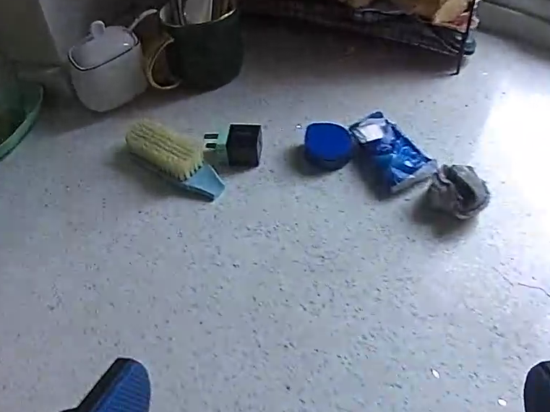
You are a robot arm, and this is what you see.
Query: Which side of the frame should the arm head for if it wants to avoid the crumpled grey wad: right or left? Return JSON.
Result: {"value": "left"}
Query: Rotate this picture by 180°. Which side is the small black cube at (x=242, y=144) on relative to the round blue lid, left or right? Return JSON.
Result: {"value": "right"}
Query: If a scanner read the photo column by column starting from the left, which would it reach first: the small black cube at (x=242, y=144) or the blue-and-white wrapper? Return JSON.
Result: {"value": "the small black cube"}
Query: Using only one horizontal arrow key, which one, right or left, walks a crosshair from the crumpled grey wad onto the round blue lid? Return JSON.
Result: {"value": "left"}
